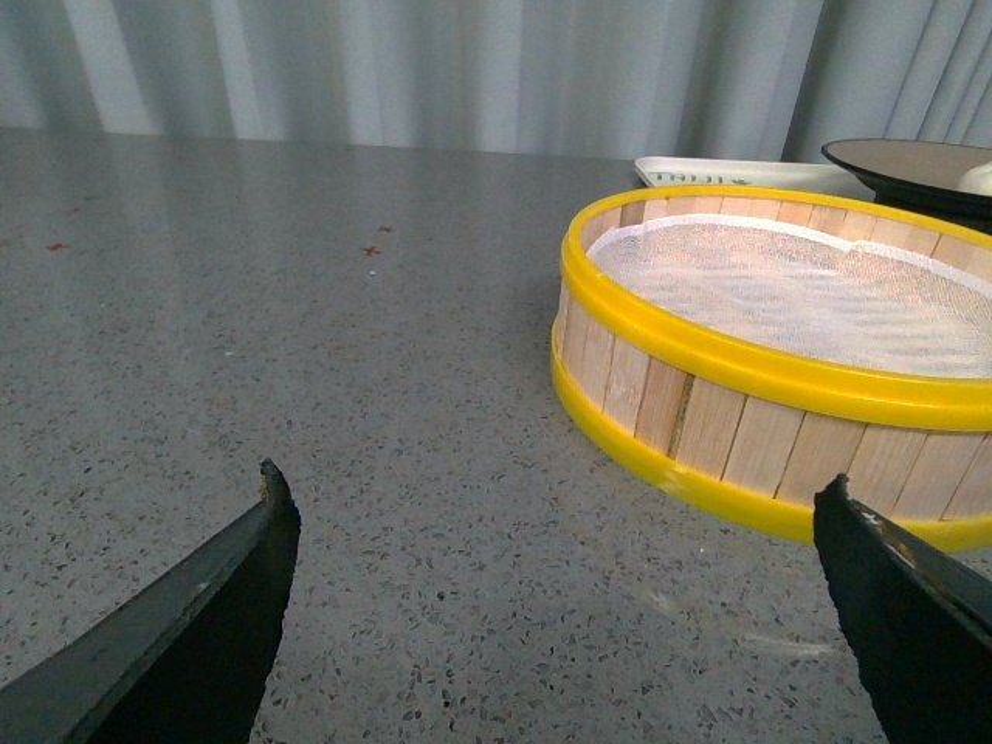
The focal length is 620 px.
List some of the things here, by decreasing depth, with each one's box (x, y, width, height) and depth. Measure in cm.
- white plastic tray: [634, 157, 240, 45], 64.6 cm
- yellow rimmed wooden basket: [552, 186, 440, 364], 20.4 cm

